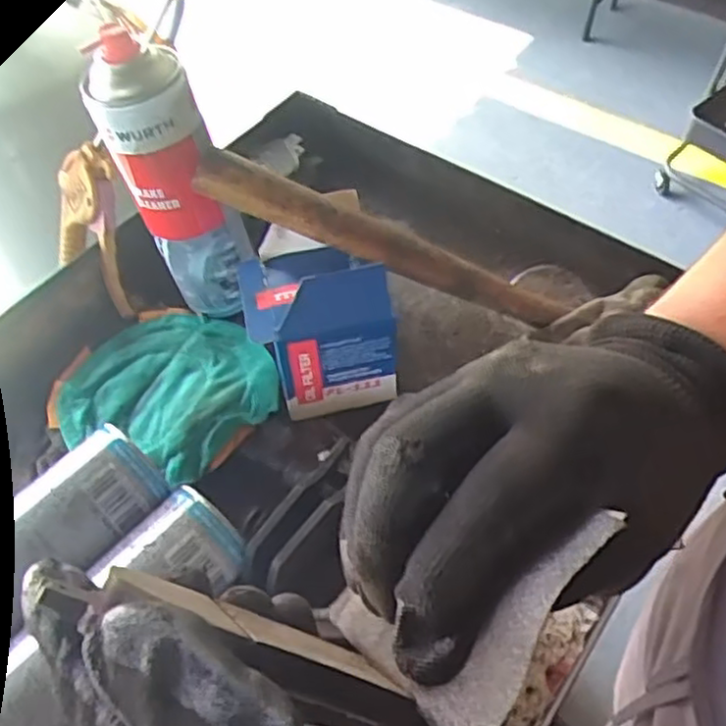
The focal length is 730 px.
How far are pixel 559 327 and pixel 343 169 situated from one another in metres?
0.254

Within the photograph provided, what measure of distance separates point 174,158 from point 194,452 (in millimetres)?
190

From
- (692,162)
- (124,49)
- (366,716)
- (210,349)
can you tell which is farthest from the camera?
(692,162)

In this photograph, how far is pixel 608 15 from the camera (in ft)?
6.784

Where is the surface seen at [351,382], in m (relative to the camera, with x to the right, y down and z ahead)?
(-0.008, 0.013, 0.507)

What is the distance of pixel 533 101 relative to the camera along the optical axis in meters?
2.039

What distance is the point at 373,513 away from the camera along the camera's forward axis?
0.664 feet

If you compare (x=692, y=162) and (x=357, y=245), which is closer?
(x=357, y=245)

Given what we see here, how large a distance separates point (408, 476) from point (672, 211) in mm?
1749

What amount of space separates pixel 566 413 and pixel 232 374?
358 millimetres

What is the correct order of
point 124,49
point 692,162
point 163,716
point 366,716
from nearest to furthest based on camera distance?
1. point 163,716
2. point 366,716
3. point 124,49
4. point 692,162

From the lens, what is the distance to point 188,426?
49.2 cm

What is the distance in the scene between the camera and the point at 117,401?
525 millimetres

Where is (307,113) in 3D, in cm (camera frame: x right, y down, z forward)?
(-4.9, -22.3, 65.5)

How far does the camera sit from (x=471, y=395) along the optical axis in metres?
0.211

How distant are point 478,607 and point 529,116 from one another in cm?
200.3

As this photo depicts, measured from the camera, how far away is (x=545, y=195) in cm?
181.3

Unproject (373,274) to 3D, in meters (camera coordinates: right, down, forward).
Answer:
(0.006, -0.055, 0.453)

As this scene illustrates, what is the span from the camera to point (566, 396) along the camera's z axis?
203 millimetres

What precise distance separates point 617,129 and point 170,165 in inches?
68.87

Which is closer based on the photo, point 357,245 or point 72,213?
point 357,245

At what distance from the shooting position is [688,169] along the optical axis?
1.796 m

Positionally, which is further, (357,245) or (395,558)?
(357,245)
